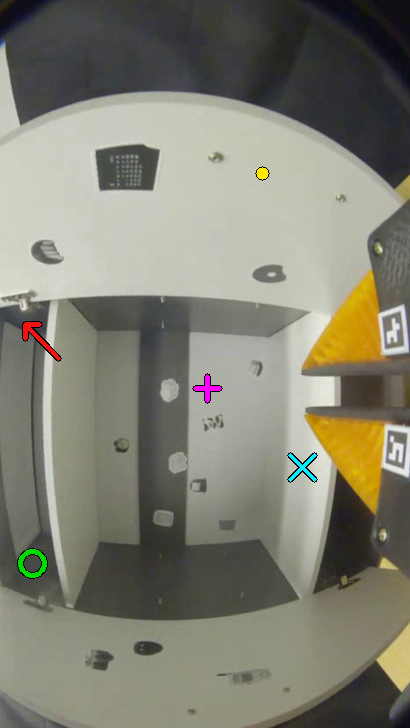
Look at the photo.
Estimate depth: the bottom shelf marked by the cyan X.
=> 46.5 centimeters
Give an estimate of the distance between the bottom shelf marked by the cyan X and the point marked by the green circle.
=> 63.6 centimeters
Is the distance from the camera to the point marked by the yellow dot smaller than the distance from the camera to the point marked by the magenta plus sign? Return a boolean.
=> True
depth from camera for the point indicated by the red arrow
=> 46.1 centimeters
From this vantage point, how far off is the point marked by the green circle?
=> 34.9 centimeters
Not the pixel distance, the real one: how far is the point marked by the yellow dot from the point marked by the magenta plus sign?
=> 52.2 centimeters
